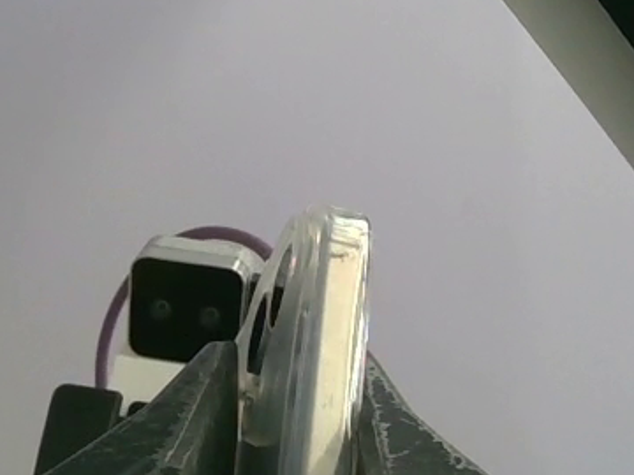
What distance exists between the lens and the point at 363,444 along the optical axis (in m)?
0.10

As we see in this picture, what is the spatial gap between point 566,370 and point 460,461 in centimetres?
77.3

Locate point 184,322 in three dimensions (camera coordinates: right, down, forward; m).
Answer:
(-0.048, 0.031, 0.277)

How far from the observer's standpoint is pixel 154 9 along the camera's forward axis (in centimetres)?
82.0

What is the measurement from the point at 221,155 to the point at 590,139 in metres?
0.41

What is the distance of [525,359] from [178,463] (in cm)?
76.6

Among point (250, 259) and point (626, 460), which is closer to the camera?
point (250, 259)

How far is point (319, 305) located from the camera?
0.11 m

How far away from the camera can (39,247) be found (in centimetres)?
77.7

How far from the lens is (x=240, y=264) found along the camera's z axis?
0.908 ft

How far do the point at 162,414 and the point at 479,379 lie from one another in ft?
2.41

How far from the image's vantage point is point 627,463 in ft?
2.64

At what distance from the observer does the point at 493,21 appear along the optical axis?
85.4 centimetres

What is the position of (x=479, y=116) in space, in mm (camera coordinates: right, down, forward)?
(181, -134, 837)

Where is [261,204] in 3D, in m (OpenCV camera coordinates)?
(-0.058, -0.035, 0.804)

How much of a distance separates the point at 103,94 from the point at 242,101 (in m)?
0.15

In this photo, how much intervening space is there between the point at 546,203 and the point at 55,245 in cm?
52.7

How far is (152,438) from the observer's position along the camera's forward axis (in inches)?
3.74

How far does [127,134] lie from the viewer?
80.0cm

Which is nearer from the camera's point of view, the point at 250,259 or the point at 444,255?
the point at 250,259

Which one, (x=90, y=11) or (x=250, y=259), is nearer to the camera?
(x=250, y=259)
